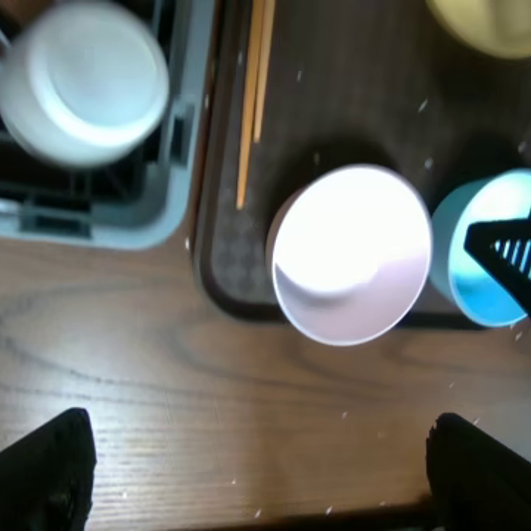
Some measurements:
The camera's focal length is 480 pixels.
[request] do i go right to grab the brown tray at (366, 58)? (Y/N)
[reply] Y
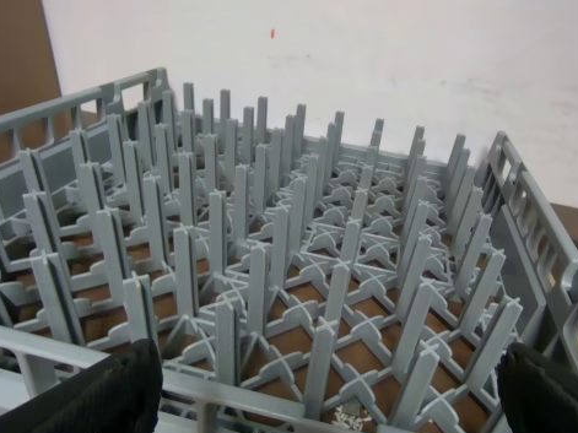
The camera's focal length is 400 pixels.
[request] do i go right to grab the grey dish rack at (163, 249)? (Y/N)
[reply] N
